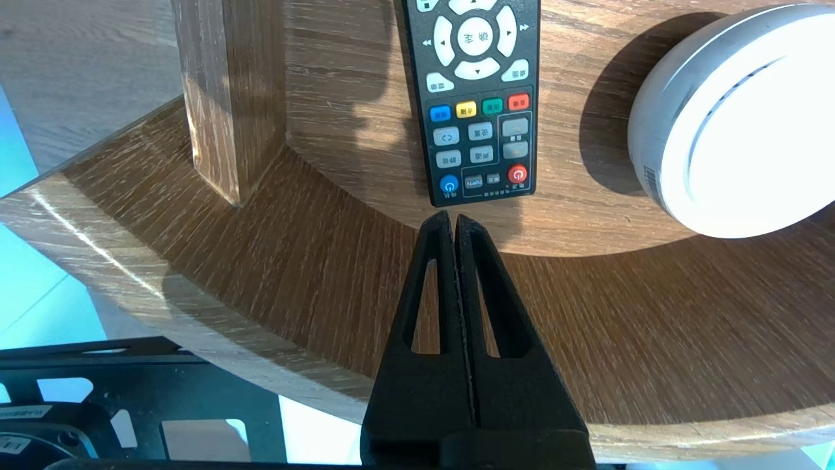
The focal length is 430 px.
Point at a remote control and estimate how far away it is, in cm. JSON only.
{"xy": [473, 36], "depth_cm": 15.3}
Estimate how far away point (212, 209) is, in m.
0.128
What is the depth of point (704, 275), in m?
0.204
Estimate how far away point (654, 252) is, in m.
0.225
